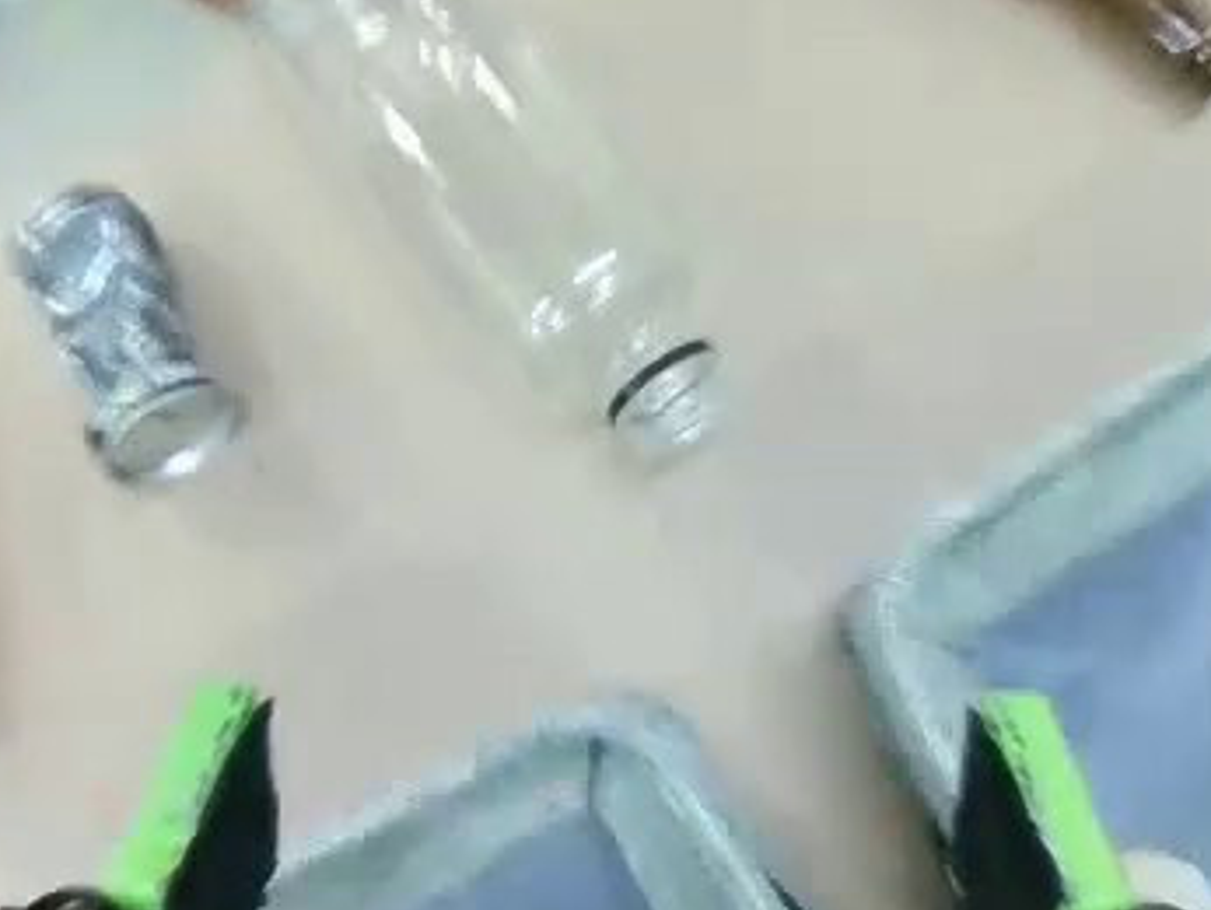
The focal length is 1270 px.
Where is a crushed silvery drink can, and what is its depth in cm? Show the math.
Position in the image: (85, 250)
Edge pixels: (55, 200), (189, 474)
Span in the image = √((189 - 55)² + (474 - 200)²) = 305 px
Physical span ≈ 11.6 cm
Depth = focal length · physical span / span in the image = 1270 · 11.6 / 305 = 48.3 cm
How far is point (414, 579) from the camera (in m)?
0.433
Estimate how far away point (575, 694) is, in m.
0.412
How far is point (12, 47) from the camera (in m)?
1.626
